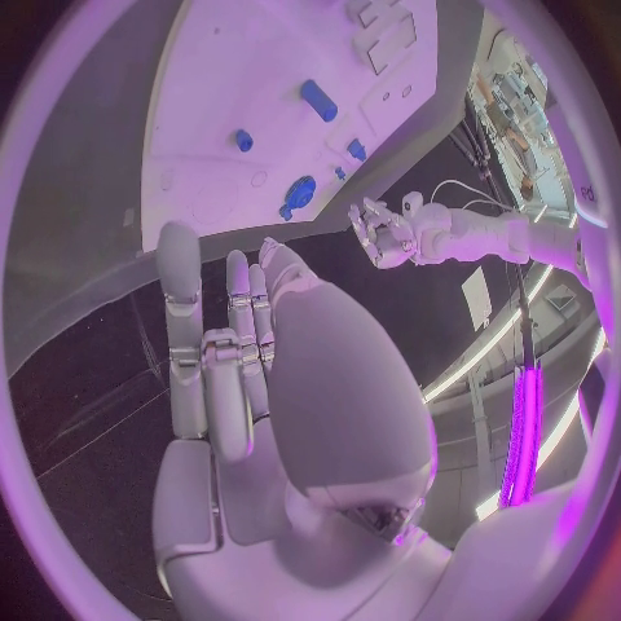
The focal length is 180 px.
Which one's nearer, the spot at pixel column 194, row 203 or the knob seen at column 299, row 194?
spot at pixel column 194, row 203
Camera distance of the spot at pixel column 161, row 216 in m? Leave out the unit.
0.144
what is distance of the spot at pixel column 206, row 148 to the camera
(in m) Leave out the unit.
0.122
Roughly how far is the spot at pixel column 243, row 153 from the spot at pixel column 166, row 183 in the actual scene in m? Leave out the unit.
0.086
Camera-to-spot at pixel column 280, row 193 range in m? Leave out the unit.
0.264
